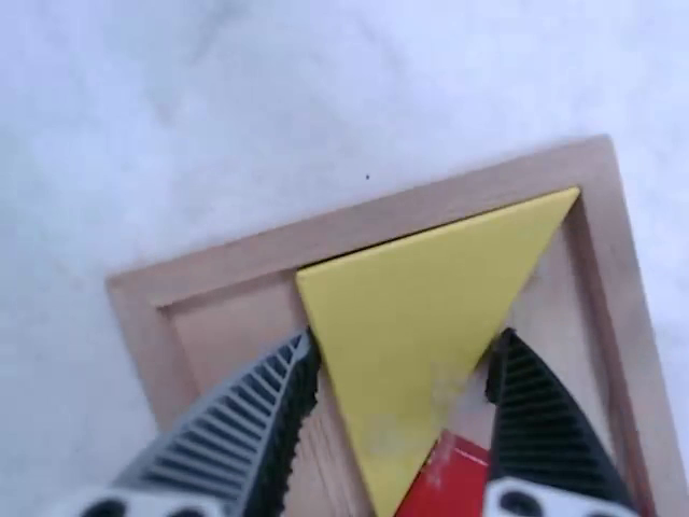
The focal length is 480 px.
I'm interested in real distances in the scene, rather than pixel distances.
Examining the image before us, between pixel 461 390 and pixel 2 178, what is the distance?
133 millimetres

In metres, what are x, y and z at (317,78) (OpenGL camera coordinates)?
(-0.007, 0.048, -0.128)

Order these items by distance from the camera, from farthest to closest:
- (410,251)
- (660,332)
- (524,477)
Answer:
(660,332), (410,251), (524,477)

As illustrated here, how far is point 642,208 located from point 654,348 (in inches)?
1.59

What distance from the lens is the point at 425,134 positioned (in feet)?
0.429

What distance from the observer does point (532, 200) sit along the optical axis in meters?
0.128

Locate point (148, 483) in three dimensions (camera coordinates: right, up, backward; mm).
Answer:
(-32, -36, -80)

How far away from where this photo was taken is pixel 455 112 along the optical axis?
13.0 centimetres

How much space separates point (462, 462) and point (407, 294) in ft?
0.196

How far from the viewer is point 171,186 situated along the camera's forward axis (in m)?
0.130

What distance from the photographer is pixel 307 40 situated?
0.126m

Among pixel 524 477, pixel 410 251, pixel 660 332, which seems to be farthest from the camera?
pixel 660 332

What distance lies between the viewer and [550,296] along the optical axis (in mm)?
140

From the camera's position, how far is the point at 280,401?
9.7cm

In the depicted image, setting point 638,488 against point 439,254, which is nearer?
point 439,254

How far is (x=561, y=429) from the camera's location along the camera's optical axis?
9.0cm

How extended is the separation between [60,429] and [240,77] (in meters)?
0.111

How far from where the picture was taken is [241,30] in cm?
12.5

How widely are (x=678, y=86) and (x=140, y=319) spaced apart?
16.0 cm

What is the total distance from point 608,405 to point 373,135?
0.352 ft

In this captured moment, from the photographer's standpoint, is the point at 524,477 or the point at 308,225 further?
the point at 308,225

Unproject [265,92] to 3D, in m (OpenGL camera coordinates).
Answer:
(-0.021, 0.044, -0.128)

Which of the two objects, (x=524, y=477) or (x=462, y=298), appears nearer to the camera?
(x=524, y=477)
